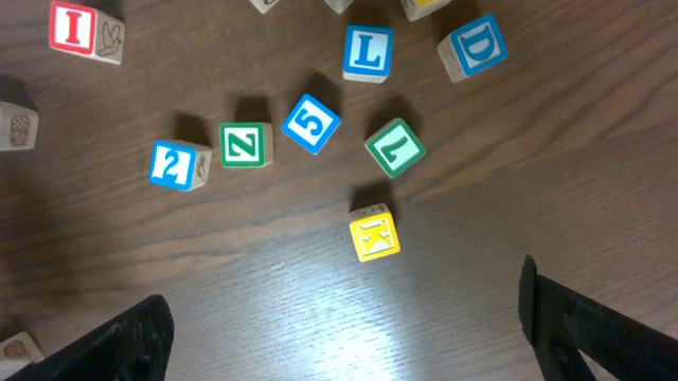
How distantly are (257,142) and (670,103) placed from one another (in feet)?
1.01

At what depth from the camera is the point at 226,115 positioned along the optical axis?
26.0 cm

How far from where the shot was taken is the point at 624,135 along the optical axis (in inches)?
10.28

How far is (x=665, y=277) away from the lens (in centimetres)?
27.9

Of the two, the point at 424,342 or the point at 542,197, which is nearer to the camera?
the point at 542,197

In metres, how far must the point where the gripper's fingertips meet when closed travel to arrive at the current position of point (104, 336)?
0.05

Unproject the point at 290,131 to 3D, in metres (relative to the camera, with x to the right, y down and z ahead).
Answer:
(-0.030, -0.038, 0.232)

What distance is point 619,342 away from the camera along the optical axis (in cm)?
6.2

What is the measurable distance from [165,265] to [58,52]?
179 millimetres

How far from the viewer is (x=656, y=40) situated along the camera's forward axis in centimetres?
25.0

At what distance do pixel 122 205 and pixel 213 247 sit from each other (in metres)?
0.08

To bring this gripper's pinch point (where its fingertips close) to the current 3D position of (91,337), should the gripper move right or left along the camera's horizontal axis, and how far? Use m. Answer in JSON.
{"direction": "left", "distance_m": 0.051}

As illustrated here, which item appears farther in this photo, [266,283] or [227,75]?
[266,283]

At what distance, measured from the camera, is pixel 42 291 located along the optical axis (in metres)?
0.28

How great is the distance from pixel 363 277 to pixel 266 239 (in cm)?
8.5

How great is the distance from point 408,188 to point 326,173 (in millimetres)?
65

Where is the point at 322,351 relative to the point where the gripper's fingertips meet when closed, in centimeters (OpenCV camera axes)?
(-1.1, 10.4, 19.7)

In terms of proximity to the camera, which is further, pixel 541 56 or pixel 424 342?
pixel 424 342

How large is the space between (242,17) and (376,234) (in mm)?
185

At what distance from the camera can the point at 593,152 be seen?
263mm

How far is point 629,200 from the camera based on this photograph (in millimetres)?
269

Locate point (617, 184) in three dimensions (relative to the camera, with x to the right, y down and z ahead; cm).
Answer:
(22.1, -0.3, 26.7)

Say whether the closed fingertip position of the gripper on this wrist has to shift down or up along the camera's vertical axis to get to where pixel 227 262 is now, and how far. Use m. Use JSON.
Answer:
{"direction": "down", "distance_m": 0.025}

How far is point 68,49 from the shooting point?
0.735 feet

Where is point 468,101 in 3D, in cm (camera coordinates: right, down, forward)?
(10.0, -6.6, 25.8)
